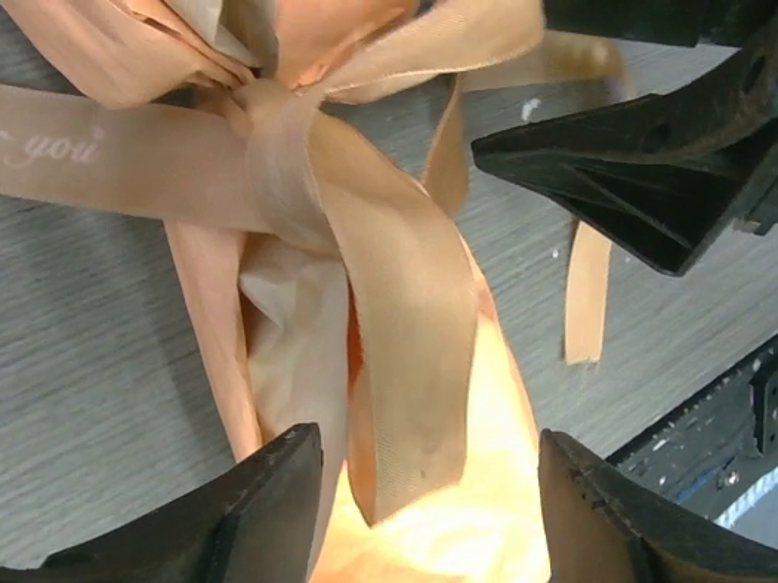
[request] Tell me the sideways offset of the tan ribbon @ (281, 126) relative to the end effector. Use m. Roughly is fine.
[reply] left: 0.03 m
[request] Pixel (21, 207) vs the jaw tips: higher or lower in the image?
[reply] higher
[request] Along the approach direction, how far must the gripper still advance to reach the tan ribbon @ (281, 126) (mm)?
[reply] 33 mm
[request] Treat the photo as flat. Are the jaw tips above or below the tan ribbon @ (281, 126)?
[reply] below
